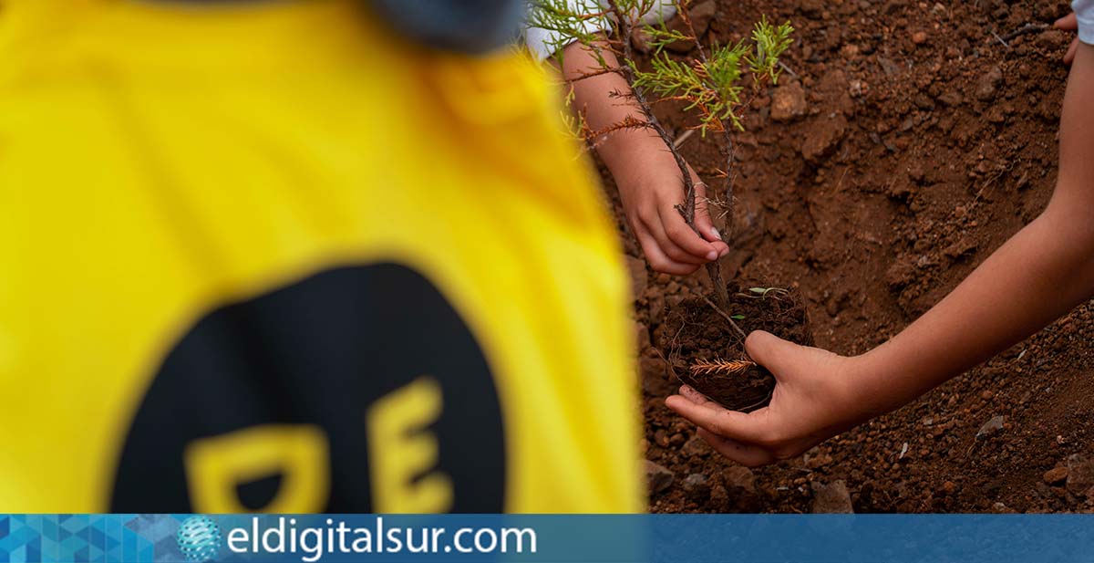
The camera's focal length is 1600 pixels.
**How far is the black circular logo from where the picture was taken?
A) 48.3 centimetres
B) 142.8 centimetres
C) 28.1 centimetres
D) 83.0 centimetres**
D)

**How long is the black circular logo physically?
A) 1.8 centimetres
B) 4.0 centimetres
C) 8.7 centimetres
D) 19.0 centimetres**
D)

